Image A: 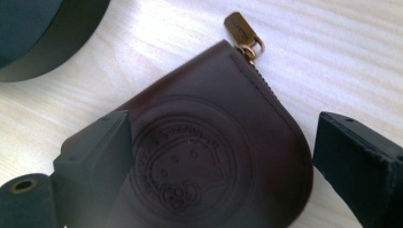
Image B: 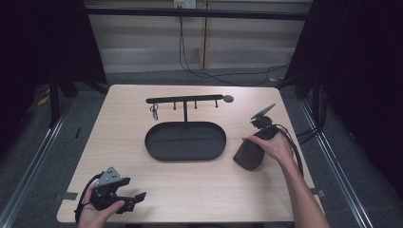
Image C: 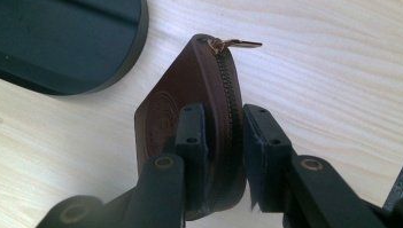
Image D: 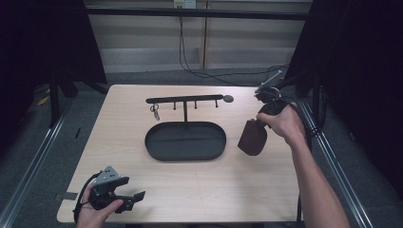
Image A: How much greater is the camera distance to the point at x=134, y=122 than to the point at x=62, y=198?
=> Approximately 47 mm.
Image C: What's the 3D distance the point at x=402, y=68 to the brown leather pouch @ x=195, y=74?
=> Approximately 230 mm.
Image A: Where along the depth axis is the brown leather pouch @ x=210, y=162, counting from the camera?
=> Approximately 108 mm.
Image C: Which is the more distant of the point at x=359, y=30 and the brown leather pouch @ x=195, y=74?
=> The point at x=359, y=30.
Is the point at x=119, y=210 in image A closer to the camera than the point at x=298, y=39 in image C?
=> Yes.
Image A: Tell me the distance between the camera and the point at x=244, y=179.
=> Approximately 107 mm.
